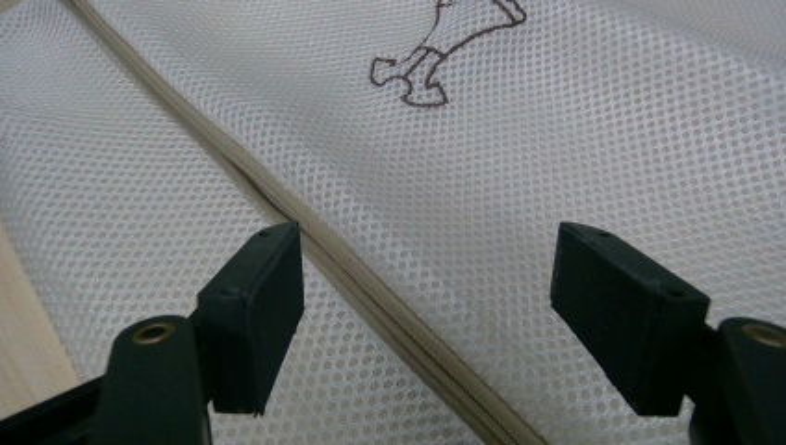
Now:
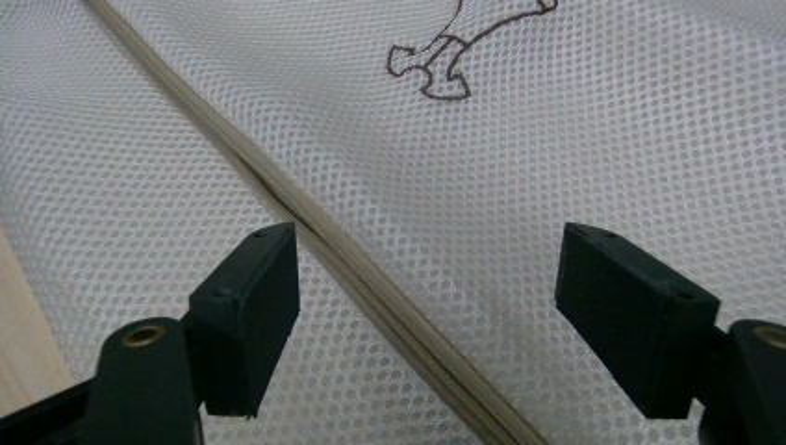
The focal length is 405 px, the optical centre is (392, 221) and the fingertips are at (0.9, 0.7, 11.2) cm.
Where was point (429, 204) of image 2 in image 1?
[409, 202]
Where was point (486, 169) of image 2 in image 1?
[463, 170]
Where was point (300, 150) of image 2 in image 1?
[288, 155]
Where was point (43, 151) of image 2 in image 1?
[45, 159]
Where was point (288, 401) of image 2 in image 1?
[288, 399]
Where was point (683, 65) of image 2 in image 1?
[641, 72]
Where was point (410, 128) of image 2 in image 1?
[392, 133]
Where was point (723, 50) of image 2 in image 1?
[676, 58]
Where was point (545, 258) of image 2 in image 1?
[530, 259]
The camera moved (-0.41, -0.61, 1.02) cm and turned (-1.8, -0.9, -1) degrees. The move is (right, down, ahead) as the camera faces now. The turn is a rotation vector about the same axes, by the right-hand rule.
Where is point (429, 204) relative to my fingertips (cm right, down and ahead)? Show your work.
In image 1: (409, 202)
Lens distortion: small
With the camera's turn undone = (409, 202) rotated by (1.8, 0.9, 1) degrees = (416, 190)
Disparity in y = 190 - 204 = -14 px
Pixels from centre = 190 - 221 = -31 px
Depth = (focal length * move down - pixels from centre * move ahead) / disparity = (405 * (-0.61) - (-31) * 1.02) / (-14) = (-247.05 - (-31.62)) / (-14) = -215.43 / (-14) = 15.4 cm
Right of the camera = (x - centre x) * depth / focal length = (429 - 392) * 15.4 / 405 = 1.4 cm
Down from the camera = (y - centre y) * depth / focal length = (204 - 221) * 15.4 / 405 = -0.6 cm
Offset = (right, down, depth) - fingertips = (1.4, -0.6, 15.4) - (0.9, 0.7, 11.2) = (0.5, -1.3, 4.2) cm
Between the fingers? no
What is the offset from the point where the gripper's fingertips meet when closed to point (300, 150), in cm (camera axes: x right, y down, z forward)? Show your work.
In image 1: (288, 155)
Lens distortion: small
With the camera's turn undone = (288, 155) rotated by (1.8, 0.9, 1) degrees = (295, 140)
Disparity in y = 140 - 150 = -10 px
Pixels from centre = 140 - 221 = -81 px
Depth = (focal length * move down - pixels from centre * move ahead) / disparity = (405 * (-0.61) - (-81) * 1.02) / (-10) = (-247.05 - (-82.62)) / (-10) = -164.43 / (-10) = 16.4 cm
Right of the camera = (x - centre x) * depth / focal length = (300 - 392) * 16.4 / 405 = -3.7 cm
Down from the camera = (y - centre y) * depth / focal length = (150 - 221) * 16.4 / 405 = -2.9 cm
Offset = (right, down, depth) - fingertips = (-3.7, -2.9, 16.4) - (0.9, 0.7, 11.2) = (-4.6, -3.6, 5.2) cm
Between the fingers? no
